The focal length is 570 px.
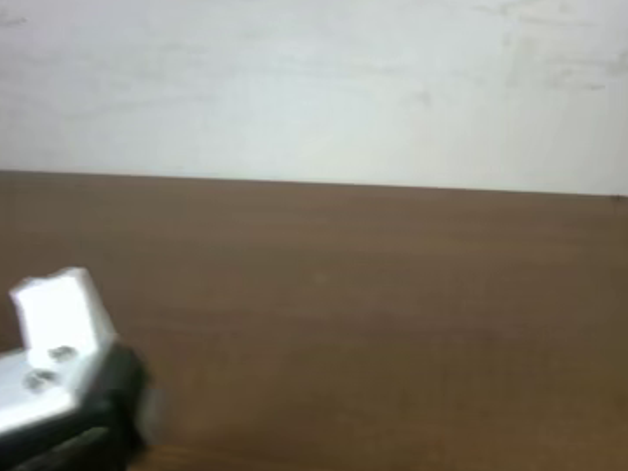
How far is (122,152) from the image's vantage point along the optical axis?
71.7 centimetres

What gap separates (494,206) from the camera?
1.861 feet

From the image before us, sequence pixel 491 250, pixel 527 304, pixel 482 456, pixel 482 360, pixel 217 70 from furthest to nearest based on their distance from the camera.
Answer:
pixel 217 70 > pixel 491 250 > pixel 527 304 > pixel 482 360 > pixel 482 456

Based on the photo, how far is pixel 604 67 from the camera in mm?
517

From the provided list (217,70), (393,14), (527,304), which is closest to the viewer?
(527,304)

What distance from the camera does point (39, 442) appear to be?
176 mm

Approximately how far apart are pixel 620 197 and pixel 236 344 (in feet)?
1.397

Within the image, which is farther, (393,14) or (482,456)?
(393,14)

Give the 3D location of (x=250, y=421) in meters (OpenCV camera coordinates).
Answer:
(-0.036, 0.110, 0.340)

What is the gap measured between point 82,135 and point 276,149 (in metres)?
0.238

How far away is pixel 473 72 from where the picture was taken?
0.557m

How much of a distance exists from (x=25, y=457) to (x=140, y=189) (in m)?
0.532

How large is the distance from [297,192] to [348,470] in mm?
382

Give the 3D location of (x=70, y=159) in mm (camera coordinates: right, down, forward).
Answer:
(-289, -91, 742)

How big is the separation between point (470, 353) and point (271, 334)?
143mm

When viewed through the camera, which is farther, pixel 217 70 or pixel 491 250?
pixel 217 70

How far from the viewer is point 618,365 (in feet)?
1.125

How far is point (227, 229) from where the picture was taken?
1.879 ft

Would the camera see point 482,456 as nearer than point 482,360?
Yes

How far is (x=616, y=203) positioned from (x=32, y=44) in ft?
2.158

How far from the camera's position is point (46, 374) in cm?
18.7

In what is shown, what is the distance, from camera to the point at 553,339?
37.4cm

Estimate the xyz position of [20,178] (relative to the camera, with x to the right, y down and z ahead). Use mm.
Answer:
(-348, -67, 747)
